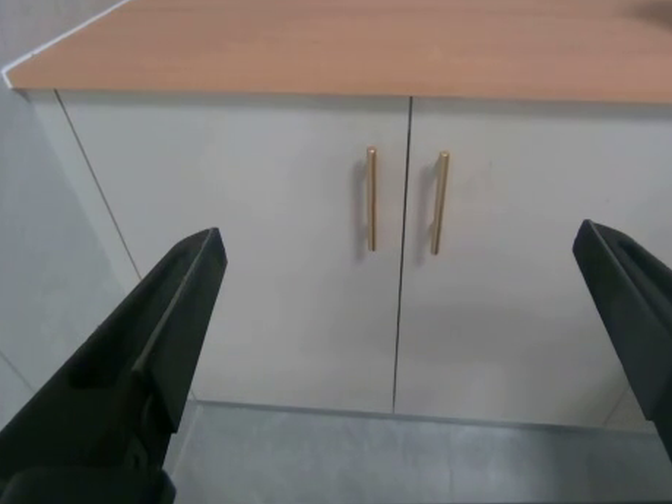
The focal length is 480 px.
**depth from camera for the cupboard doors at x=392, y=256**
about 63.5 centimeters

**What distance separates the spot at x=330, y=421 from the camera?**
about 100.6 centimeters

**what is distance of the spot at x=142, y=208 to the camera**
about 63.5 centimeters

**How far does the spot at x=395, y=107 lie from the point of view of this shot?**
about 49.7 centimeters

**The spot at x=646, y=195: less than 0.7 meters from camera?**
yes

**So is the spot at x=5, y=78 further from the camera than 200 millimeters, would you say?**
yes

